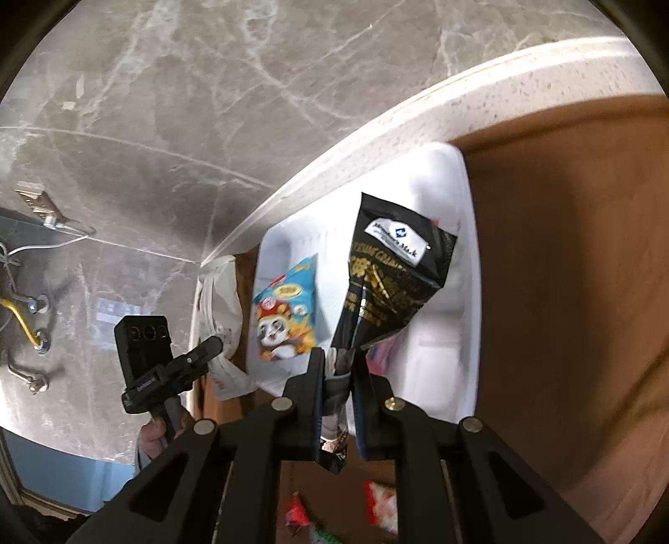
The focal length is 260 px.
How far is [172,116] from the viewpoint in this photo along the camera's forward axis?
0.16 m

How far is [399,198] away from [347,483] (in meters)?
0.25

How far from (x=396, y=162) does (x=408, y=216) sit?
103 millimetres

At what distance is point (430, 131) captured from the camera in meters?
0.15

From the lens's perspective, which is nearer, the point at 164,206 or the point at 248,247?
the point at 164,206

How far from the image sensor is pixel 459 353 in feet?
0.45

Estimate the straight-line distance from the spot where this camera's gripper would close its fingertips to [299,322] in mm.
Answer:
108

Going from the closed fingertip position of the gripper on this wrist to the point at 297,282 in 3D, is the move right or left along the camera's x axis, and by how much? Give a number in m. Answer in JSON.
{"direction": "left", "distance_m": 0.040}

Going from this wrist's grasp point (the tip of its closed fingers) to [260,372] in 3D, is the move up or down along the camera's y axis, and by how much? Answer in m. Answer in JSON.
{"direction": "down", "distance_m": 0.063}

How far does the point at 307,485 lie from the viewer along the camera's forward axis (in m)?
0.22

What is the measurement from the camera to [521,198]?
4.70 inches

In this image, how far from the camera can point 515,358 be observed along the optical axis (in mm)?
113

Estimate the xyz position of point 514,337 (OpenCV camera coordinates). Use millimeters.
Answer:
(101, 27, 116)

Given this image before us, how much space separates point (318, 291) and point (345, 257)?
0.155 feet

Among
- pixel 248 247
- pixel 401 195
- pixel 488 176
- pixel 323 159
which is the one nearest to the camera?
pixel 488 176

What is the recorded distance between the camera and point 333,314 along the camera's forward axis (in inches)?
9.17

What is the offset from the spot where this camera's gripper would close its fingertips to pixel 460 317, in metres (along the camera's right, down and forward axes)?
(0.074, -0.020, 0.010)

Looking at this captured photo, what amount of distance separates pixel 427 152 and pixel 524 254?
0.10 metres

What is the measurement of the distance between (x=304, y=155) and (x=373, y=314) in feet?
0.69

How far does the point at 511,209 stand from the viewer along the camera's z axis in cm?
12.4

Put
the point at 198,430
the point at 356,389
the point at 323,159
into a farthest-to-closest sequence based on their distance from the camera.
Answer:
the point at 323,159
the point at 356,389
the point at 198,430

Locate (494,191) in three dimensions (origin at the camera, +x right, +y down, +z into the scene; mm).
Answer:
(104, -64, 134)

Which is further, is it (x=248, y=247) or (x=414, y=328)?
(x=248, y=247)

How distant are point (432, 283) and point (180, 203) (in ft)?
1.25

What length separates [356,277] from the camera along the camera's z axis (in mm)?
96

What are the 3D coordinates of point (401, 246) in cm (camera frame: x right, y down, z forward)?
(2.6, -1.7, 9.6)

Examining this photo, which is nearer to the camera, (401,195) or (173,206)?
(401,195)
